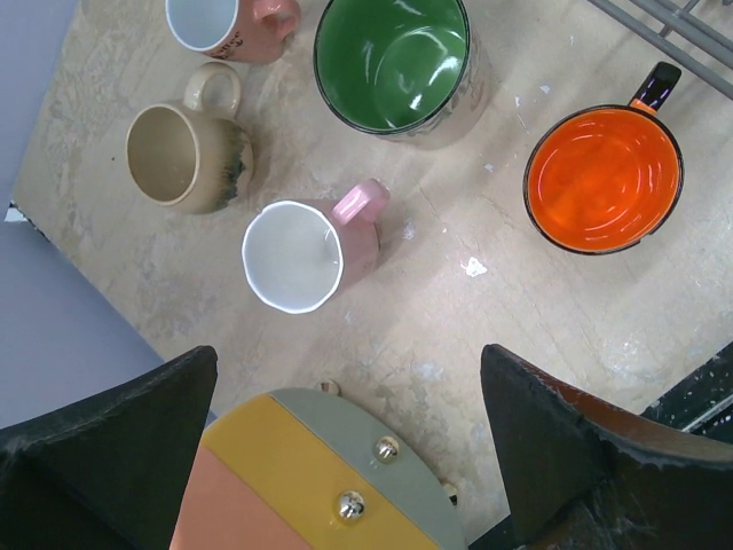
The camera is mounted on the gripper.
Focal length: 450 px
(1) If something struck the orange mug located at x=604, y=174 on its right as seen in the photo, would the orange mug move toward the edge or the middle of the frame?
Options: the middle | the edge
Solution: the middle
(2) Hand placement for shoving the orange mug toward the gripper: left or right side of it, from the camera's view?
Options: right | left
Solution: right
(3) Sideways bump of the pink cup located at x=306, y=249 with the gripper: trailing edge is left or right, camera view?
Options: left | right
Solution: right
